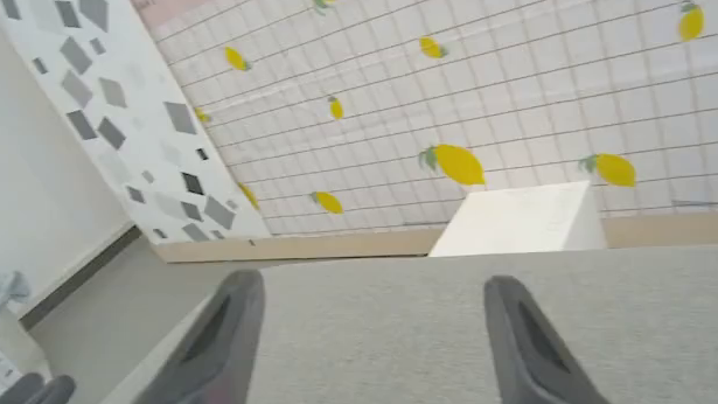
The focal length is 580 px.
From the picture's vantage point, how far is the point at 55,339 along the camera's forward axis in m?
1.740

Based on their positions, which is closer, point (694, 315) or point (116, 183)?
point (694, 315)

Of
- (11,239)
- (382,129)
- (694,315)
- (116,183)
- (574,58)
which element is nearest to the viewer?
(694,315)

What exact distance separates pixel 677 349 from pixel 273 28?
0.908 meters

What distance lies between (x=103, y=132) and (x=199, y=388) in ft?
5.258

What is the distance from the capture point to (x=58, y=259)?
6.443 ft

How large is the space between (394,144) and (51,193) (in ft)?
4.612

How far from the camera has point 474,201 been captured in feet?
3.400

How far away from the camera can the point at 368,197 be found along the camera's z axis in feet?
3.945

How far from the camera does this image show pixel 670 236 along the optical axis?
35.77 inches

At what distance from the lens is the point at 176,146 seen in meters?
1.409

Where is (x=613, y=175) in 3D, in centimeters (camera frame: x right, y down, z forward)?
(39.7, -4.0, 90.6)

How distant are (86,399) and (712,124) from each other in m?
1.375

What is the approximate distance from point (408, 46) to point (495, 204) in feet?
0.994

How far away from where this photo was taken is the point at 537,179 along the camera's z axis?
97.9 centimetres

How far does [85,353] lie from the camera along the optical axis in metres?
1.557

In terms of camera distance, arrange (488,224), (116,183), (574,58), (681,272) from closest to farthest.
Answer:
(681,272), (574,58), (488,224), (116,183)

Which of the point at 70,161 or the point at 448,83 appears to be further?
the point at 70,161

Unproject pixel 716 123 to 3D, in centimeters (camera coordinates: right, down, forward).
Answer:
(48.5, -10.6, 79.0)

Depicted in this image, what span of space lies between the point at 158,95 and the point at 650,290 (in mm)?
1190

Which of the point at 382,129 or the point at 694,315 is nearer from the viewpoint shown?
the point at 694,315

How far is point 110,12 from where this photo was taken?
1245 mm

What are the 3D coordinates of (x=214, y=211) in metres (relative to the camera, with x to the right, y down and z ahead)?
(-0.373, 0.027, 1.500)
